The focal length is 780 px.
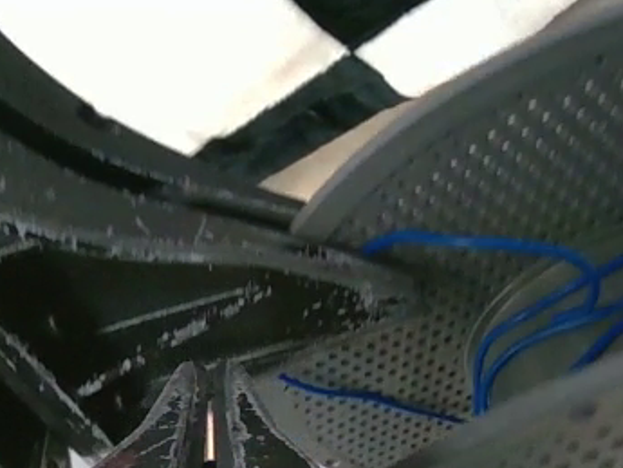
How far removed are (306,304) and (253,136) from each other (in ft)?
0.841

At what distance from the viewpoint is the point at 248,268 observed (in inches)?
6.24

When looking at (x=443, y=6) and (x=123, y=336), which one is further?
(x=443, y=6)

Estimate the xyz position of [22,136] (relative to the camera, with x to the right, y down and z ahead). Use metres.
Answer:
(-0.055, -0.019, 0.145)

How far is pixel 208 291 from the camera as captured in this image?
0.533ft

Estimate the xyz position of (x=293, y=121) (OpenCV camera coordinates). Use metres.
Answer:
(-0.010, -0.057, 0.402)

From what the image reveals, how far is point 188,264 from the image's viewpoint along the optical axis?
6.14 inches

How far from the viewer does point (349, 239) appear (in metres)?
0.167

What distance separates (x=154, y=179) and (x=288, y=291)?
0.036 metres

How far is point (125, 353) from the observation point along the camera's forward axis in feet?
0.538

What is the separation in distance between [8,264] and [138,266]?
2.5 centimetres

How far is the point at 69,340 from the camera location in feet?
0.521

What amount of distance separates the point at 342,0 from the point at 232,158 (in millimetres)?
122

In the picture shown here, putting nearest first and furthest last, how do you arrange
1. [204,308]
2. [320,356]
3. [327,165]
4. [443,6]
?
1. [204,308]
2. [320,356]
3. [443,6]
4. [327,165]

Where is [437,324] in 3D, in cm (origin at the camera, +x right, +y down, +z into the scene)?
(2.9, 2.1, 18.5)

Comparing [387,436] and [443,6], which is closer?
[387,436]

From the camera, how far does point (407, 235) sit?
166mm

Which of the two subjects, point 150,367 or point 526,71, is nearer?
point 526,71

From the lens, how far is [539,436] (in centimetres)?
10.2

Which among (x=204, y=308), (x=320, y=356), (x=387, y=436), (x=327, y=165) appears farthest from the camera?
(x=327, y=165)

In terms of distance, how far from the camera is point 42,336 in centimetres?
15.4

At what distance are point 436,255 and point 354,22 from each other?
194mm

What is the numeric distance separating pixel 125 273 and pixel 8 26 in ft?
0.941
